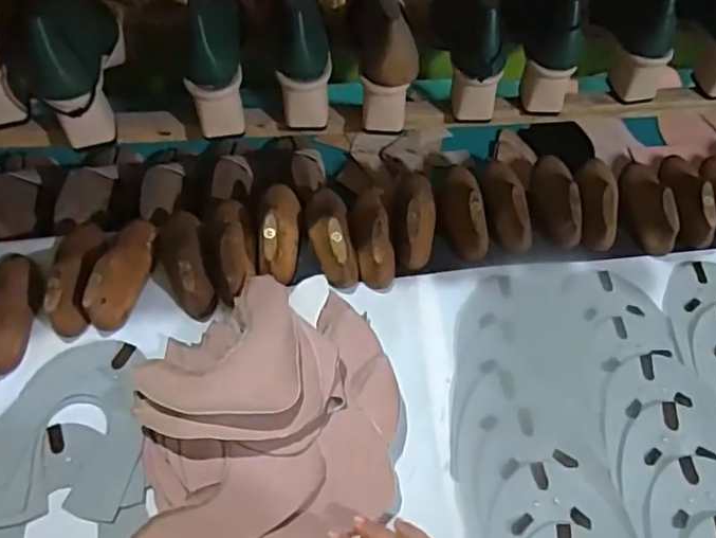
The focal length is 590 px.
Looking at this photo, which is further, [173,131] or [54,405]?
[173,131]

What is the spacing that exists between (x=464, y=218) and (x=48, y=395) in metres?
0.480

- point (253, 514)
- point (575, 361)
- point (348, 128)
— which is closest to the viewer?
point (253, 514)

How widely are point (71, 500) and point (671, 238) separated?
0.686 metres

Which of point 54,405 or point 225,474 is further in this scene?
point 54,405

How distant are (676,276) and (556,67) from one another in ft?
0.938

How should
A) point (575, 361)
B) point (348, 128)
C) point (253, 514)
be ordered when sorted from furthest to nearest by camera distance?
point (348, 128) → point (575, 361) → point (253, 514)

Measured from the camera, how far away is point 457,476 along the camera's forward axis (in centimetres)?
57.4

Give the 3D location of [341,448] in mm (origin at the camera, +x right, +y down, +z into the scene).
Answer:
(-15, 164, 546)

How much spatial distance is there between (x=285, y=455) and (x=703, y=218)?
0.547m

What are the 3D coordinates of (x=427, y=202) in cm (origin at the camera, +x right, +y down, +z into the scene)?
(8.5, -7.9, 71.0)

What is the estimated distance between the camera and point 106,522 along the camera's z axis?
1.830 feet

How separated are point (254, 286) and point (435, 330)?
7.92 inches

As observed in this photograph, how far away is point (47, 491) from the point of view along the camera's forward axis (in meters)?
0.578

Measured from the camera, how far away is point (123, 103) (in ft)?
3.271

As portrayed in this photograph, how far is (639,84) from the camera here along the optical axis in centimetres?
67.1

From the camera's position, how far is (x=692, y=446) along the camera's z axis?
572 millimetres

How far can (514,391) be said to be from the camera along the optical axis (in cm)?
61.2

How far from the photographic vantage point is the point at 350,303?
665 millimetres

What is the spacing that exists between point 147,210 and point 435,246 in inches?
14.62

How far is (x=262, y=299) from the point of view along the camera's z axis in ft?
2.003

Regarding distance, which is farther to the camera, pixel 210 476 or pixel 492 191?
pixel 492 191

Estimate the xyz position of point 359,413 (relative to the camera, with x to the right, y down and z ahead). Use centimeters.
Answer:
(0.2, 13.5, 55.5)
